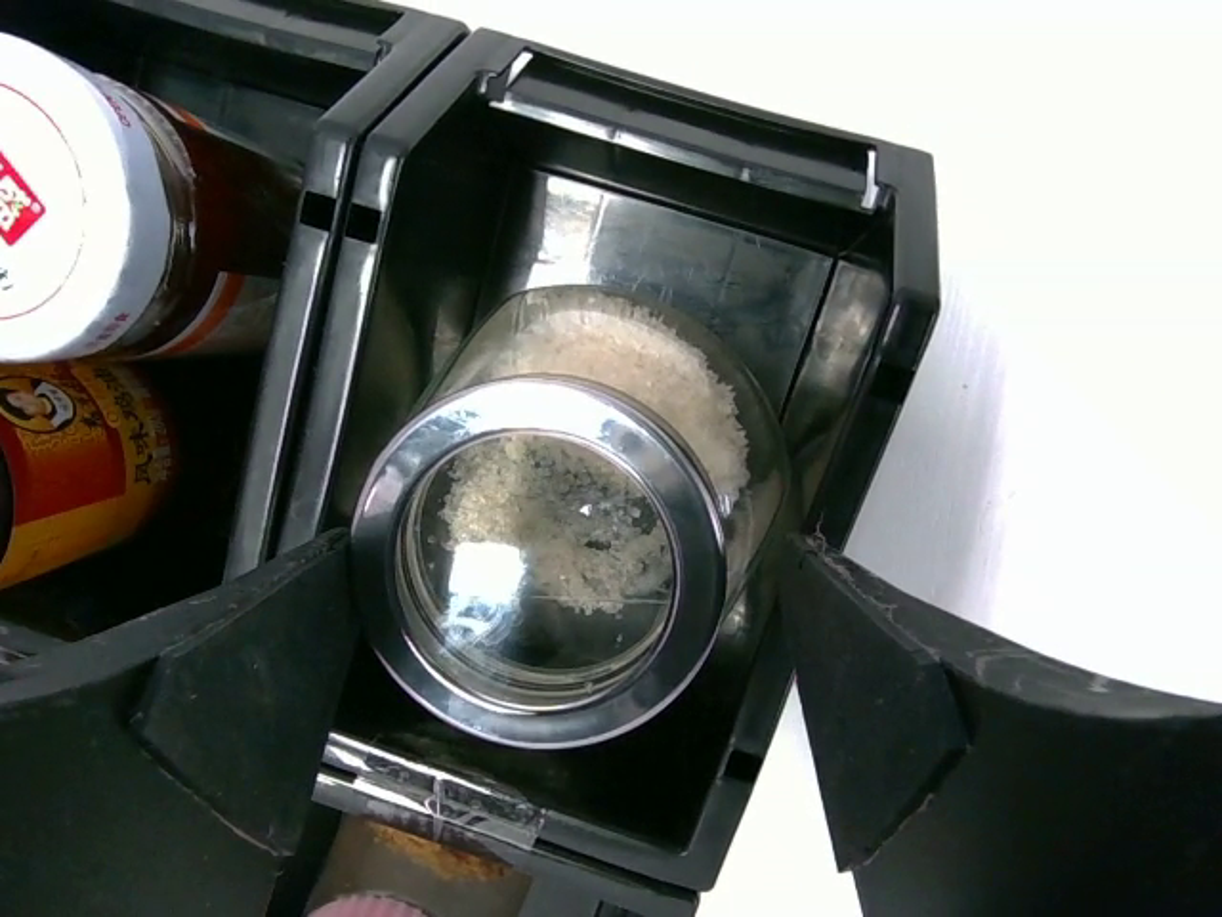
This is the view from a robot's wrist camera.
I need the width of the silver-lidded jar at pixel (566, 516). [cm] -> 6.2 centimetres.
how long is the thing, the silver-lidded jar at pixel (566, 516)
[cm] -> 9.4 centimetres.
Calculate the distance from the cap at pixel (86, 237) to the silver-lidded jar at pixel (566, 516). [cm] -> 10.5 centimetres.
